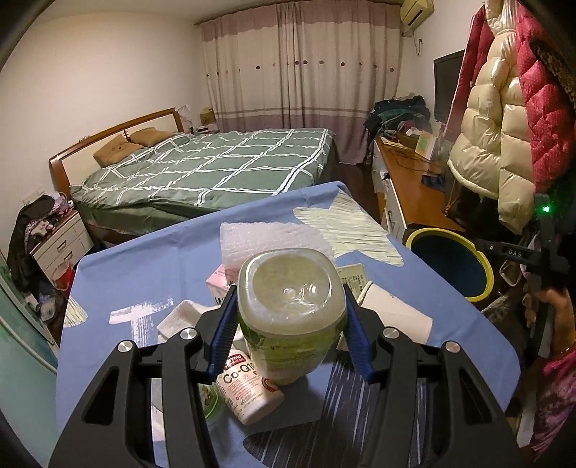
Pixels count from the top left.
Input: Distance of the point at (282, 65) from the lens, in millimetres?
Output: Approximately 2348 millimetres.
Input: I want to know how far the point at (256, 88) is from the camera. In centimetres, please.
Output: Approximately 262.9 centimetres.
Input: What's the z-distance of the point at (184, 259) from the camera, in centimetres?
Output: Approximately 34.4 centimetres.
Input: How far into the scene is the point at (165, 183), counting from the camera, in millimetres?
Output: Approximately 1148 millimetres.
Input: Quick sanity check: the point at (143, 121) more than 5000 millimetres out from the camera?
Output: No.
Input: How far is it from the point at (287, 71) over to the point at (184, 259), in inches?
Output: Approximately 120.9 inches.
